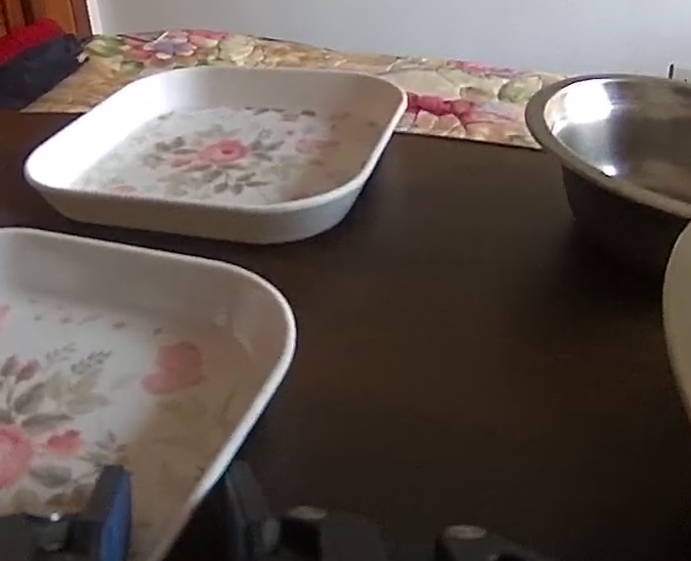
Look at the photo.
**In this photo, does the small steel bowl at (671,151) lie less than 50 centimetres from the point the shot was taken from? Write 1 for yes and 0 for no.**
1

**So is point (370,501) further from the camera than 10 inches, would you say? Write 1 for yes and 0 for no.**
0

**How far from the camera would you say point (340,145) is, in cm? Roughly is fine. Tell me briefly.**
In camera coordinates, point (340,145) has a depth of 33 centimetres.

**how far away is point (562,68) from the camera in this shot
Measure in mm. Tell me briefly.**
Seen from the camera, point (562,68) lies at a depth of 1881 millimetres.

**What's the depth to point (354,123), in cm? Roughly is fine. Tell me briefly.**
The z-distance from the camera to point (354,123) is 35 centimetres.

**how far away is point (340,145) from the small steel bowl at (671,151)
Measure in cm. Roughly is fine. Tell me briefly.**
The distance of the small steel bowl at (671,151) from point (340,145) is about 15 centimetres.

